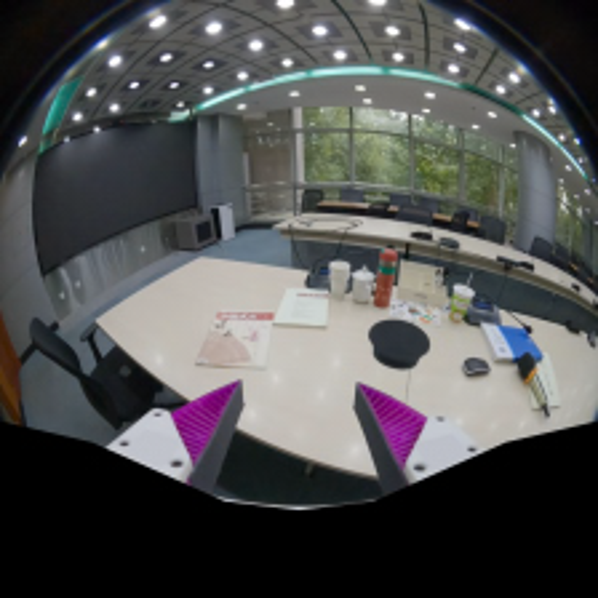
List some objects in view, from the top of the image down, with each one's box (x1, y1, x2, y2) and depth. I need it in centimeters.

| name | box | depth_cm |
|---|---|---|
| black office chair | [339, 187, 366, 203] | 438.1 |
| black office chair | [302, 190, 326, 214] | 477.0 |
| black office chair | [390, 192, 414, 208] | 414.9 |
| black office chair | [416, 198, 440, 214] | 392.8 |
| black office chair | [395, 206, 432, 227] | 246.3 |
| black office chair | [448, 211, 470, 232] | 244.6 |
| red bottle | [374, 248, 398, 307] | 78.4 |
| white paper cup | [328, 262, 350, 299] | 86.9 |
| white paper cup | [448, 283, 475, 323] | 68.3 |
| white paper booklet | [275, 288, 328, 326] | 88.7 |
| white paper booklet | [195, 310, 275, 368] | 72.8 |
| black round hat | [368, 320, 430, 368] | 67.2 |

